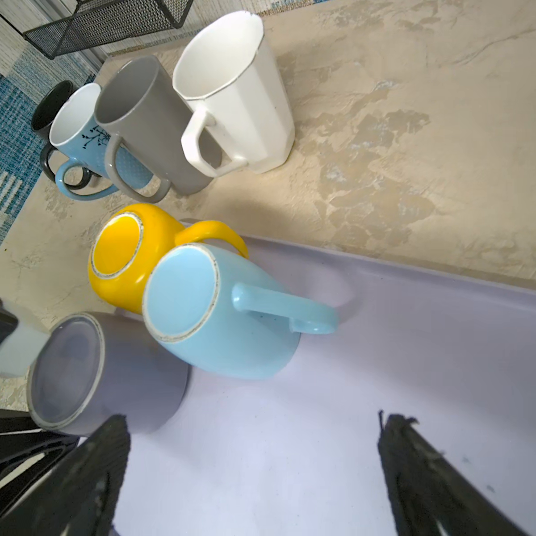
**Question:** If each object's y is its pixel distance from the top edge of the image, which is farther from zero, the grey mug at (141, 110) or the yellow mug at (141, 233)?
**Answer:** the yellow mug

**Question:** With col = 1 - int(2 * x / width), which index would the grey mug at (141, 110) get, column 1 or column 0?
**Answer:** column 1

**Question:** From the camera's view, if the gripper moved a little leftward, would the space between it and the yellow mug at (141, 233) get smaller or larger?
**Answer:** smaller

**Question:** Which direction, right or left, would you tug the grey mug at (141, 110) to get it farther from the middle of the image?
**Answer:** left

**Question:** Once the image is turned upside down by a half-turn rotation, is the yellow mug at (141, 233) on the left or right of the white mug at (225, 52)?
**Answer:** right

